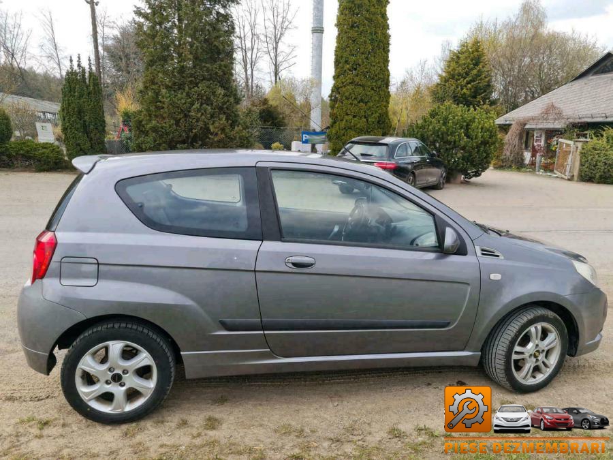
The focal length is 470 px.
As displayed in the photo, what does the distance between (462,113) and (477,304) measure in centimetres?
1483

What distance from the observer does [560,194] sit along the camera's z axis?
15.8 meters

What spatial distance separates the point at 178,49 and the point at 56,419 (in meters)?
13.8

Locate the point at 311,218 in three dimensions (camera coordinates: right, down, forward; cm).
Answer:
(3, -8, 319)

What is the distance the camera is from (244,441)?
2.76 meters

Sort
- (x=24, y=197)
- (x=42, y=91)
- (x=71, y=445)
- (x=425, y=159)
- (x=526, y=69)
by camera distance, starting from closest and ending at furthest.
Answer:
(x=71, y=445), (x=24, y=197), (x=425, y=159), (x=526, y=69), (x=42, y=91)

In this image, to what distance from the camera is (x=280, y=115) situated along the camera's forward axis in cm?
2664

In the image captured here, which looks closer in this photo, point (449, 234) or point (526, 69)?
point (449, 234)

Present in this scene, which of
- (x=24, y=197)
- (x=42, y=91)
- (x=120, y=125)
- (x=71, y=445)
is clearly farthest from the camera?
(x=42, y=91)

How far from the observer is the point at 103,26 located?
1663 inches

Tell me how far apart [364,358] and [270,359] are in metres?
0.63

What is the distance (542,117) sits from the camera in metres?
25.5

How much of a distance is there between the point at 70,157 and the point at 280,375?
1651cm

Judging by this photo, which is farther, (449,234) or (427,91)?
(427,91)

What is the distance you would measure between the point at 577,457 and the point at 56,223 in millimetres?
3305

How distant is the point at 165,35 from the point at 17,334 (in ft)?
41.9

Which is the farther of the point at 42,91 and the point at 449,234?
the point at 42,91

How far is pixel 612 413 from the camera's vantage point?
10.3ft

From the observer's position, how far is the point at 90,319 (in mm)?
2789

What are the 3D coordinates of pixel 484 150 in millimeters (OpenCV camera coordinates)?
(6390, -2834, 16922)

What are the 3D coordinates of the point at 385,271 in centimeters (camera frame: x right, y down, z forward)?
(51, 27, 301)

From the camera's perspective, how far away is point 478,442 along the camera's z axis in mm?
2826

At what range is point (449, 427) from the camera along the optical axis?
296 centimetres
